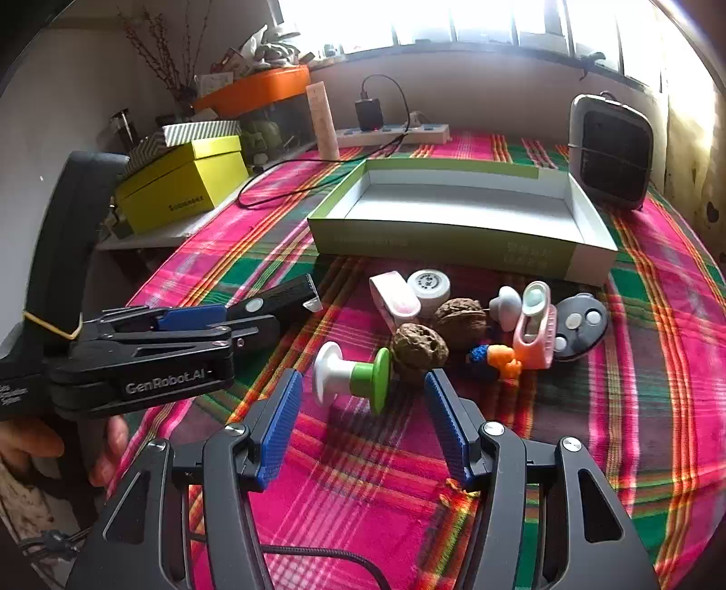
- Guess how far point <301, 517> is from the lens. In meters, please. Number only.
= 0.101
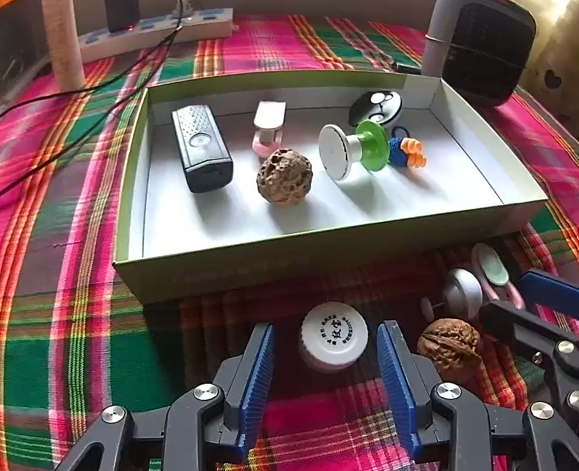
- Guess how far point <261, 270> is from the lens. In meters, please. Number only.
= 0.136
